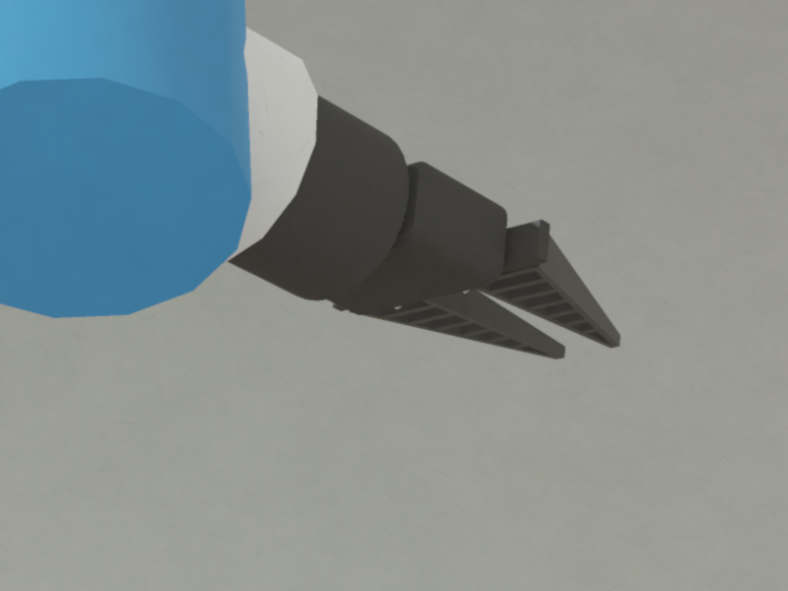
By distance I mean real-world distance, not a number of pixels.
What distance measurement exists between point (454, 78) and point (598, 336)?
5.991ft

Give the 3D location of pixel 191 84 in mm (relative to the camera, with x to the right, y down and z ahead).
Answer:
(-62, -65, 760)

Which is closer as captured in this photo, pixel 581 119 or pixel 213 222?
pixel 213 222

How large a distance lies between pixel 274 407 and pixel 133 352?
0.16 metres

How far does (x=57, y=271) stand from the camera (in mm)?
801

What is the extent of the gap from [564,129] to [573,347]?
0.32 meters

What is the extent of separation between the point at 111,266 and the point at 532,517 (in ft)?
5.29

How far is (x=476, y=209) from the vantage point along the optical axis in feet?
2.96

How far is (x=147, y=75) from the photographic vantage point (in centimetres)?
74.9

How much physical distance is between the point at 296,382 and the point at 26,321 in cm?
29.0

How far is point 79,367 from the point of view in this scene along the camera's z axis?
2.50 metres

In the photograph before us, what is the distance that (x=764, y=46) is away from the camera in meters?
2.84

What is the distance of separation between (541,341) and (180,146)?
0.28m

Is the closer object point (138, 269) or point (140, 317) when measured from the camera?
point (138, 269)

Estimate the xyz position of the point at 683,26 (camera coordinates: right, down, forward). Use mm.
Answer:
(334, -311, 2860)

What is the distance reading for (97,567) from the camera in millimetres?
2332

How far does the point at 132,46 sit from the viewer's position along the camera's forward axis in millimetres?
754

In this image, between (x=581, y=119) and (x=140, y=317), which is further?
(x=581, y=119)

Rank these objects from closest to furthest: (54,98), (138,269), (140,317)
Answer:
(54,98), (138,269), (140,317)

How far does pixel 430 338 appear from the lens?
8.308 feet

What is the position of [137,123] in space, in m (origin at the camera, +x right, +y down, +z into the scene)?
(-0.078, -0.052, 0.754)

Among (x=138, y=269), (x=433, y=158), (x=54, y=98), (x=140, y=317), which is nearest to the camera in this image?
(x=54, y=98)

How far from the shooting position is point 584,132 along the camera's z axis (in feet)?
8.98
